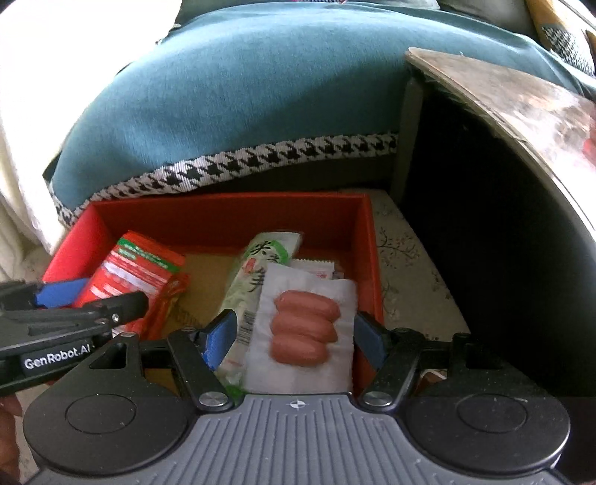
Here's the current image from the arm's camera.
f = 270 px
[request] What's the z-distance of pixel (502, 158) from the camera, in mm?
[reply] I'd say 120 millimeters.
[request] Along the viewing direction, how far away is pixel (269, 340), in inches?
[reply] About 7.1 inches.
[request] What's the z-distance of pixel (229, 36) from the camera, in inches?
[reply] Maybe 8.0 inches.
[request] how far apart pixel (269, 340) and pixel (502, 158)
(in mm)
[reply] Around 187 millimeters, point to point.
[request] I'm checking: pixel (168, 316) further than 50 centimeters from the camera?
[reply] Nope.
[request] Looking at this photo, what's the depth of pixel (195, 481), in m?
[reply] About 0.032 meters from the camera.
